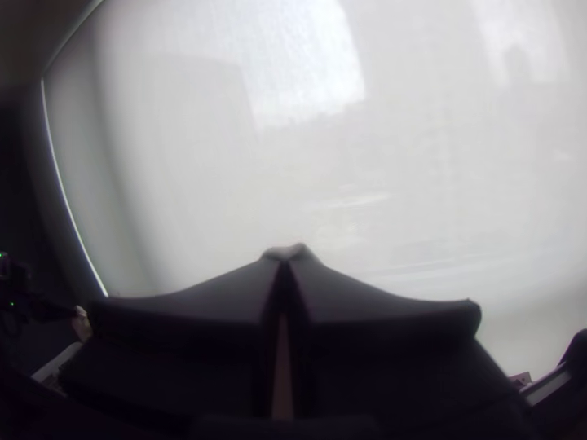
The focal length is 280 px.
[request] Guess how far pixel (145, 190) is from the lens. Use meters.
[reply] Looks like 0.715 m.
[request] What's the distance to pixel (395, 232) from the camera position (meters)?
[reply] Maybe 0.530 m.
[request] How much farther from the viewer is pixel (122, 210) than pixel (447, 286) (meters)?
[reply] My estimate is 0.257 m.
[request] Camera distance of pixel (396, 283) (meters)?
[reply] Roughly 0.570 m from the viewpoint.
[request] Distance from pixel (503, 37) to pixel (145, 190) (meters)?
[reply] I get 0.928 m.
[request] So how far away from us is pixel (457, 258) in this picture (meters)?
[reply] It's about 0.502 m away.
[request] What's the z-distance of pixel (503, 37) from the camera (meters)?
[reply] 0.311 m or so.
